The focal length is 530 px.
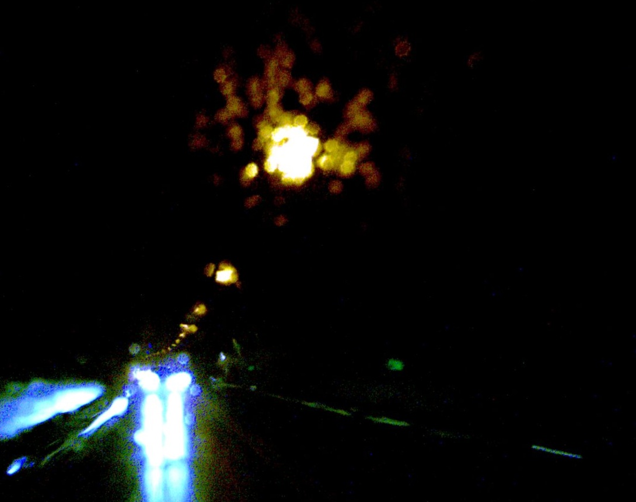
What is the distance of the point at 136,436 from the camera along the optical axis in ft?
38.6

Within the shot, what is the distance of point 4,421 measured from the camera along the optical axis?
934cm

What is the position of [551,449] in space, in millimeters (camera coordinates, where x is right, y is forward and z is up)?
(4096, 10495, -3554)

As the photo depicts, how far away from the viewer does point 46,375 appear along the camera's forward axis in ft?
44.2

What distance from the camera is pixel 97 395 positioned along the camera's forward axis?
2249 centimetres

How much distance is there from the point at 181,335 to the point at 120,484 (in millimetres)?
55738

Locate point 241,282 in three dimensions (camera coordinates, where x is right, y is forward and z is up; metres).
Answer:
(-3.17, 22.77, -1.14)

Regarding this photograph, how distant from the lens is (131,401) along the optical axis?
2441cm

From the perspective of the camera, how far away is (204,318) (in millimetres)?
39815

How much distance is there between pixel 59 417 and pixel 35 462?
7.05m

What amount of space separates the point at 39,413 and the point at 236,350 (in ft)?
127

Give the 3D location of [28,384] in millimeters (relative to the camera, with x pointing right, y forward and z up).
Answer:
(-6965, 11567, -3023)

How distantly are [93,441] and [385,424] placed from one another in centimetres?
706

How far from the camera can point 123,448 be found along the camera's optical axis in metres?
10.00

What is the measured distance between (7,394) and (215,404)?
1102 centimetres

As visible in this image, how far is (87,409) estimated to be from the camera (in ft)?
58.4

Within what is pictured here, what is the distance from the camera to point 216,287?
23706 millimetres
